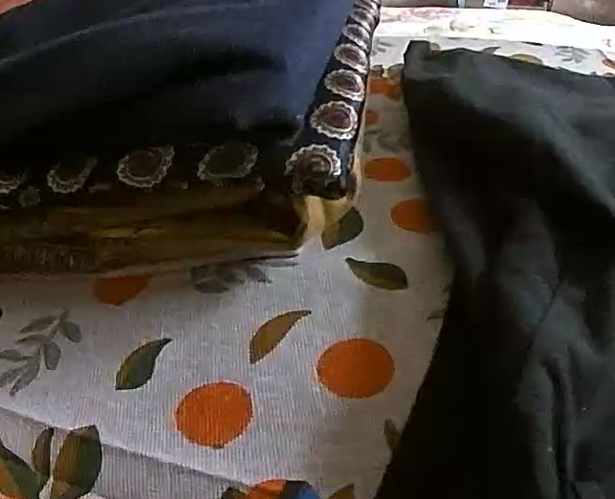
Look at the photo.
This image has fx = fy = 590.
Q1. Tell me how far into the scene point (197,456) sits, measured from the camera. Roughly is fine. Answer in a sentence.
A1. The distance between the camera and point (197,456) comes out to 125 mm.

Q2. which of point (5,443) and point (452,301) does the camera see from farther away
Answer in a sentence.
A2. Of the two, point (5,443) and point (452,301), the farther is point (452,301).

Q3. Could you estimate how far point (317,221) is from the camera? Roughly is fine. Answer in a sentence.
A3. From the lens, point (317,221) is about 165 mm away.

